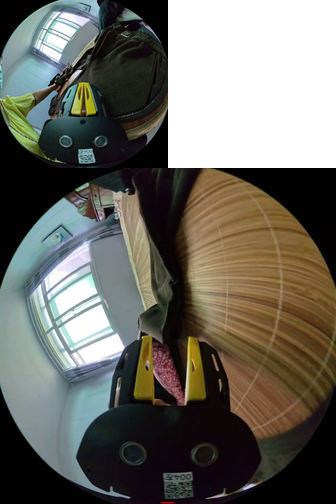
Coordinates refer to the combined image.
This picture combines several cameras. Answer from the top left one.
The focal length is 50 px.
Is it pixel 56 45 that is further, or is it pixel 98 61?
pixel 56 45

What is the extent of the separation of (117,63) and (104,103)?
0.128 metres

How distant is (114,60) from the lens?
13.7cm

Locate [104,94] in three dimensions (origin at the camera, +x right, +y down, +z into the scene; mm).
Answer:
(52, 24, 118)

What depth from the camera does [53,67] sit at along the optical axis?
1994mm

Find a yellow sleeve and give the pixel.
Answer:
(15, 106)

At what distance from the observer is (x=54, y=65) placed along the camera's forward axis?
82.00 inches

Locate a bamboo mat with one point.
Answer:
(145, 127)

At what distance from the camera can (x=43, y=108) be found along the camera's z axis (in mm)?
996

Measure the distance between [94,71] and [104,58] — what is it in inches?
3.05

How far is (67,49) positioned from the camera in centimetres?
169.6

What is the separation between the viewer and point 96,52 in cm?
22.5

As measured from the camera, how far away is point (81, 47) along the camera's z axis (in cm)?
166.2

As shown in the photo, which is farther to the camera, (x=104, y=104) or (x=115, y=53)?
(x=115, y=53)

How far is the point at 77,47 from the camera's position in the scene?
1.653 m

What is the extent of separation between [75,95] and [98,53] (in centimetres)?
24.6

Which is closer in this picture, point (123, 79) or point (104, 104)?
point (104, 104)

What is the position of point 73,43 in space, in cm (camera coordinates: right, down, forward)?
(-44.4, -170.9, 153.9)

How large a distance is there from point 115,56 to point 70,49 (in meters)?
2.249

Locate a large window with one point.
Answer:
[59, 35]

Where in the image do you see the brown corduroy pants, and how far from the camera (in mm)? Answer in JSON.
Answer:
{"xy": [126, 70], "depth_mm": 92}
